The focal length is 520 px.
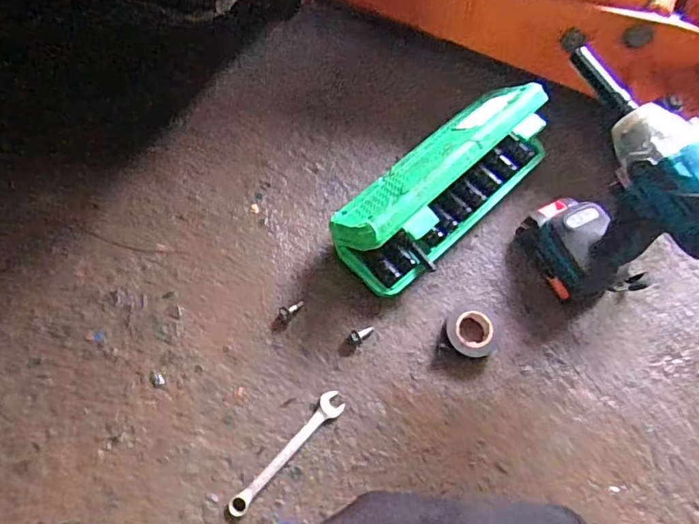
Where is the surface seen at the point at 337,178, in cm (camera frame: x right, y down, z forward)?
(-1.5, -10.4, 64.3)

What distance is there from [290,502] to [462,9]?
1.992ft

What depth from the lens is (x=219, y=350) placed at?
1.828ft

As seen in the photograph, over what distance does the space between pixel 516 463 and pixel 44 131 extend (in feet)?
2.154

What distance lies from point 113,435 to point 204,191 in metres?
0.290

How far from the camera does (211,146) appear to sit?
0.656m

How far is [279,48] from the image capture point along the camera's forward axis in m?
0.709

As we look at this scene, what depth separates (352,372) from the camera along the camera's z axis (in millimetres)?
558

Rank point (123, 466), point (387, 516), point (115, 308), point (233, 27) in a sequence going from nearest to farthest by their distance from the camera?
point (387, 516)
point (123, 466)
point (115, 308)
point (233, 27)

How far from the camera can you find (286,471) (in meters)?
0.517

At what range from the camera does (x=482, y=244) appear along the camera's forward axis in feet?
2.034

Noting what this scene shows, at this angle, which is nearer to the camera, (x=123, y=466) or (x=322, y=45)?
(x=123, y=466)

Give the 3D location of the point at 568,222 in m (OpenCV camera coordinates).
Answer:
(0.232, -0.042, 0.551)

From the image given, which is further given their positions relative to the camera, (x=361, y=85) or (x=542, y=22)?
(x=361, y=85)

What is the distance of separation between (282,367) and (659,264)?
458 mm

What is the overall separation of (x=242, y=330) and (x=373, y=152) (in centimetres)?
27.8

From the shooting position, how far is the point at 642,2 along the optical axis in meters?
0.570

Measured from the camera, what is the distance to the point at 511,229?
24.55 inches

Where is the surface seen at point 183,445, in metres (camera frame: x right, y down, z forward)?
(-0.168, 0.187, 0.524)

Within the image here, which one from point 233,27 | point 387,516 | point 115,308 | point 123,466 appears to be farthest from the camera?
point 233,27

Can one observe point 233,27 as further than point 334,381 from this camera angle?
Yes

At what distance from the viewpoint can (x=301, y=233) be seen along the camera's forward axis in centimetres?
61.2

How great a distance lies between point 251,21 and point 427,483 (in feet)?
2.023
